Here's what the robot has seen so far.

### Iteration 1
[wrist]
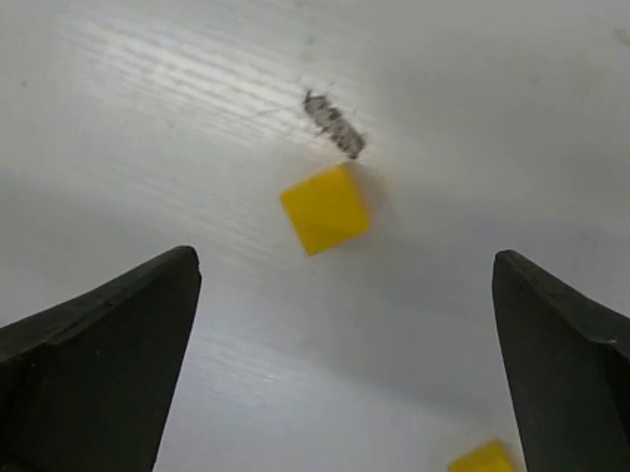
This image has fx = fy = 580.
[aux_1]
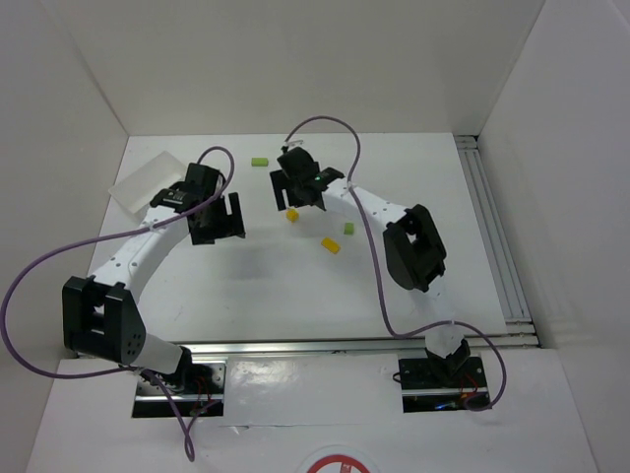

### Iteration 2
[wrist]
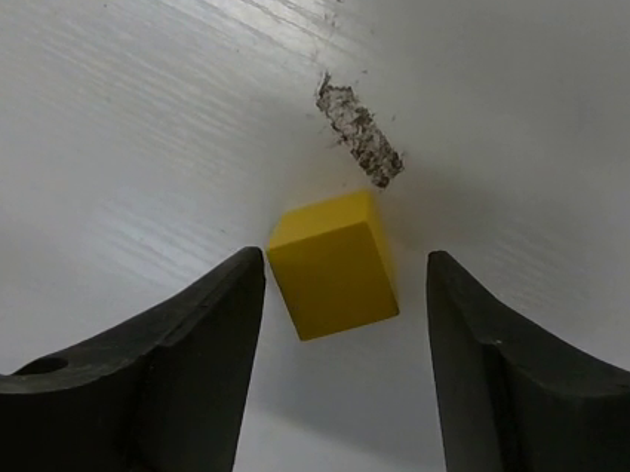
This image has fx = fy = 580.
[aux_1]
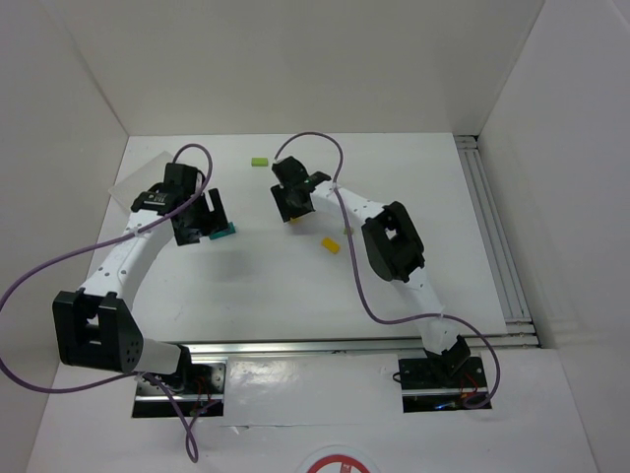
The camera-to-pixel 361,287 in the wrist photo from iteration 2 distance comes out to 5 inches.
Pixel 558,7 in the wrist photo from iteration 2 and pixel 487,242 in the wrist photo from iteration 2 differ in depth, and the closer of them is pixel 558,7 in the wrist photo from iteration 2.
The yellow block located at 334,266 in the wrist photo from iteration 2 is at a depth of 5 inches.
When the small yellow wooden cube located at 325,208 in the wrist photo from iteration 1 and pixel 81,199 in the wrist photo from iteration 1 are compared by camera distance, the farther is pixel 81,199 in the wrist photo from iteration 1.
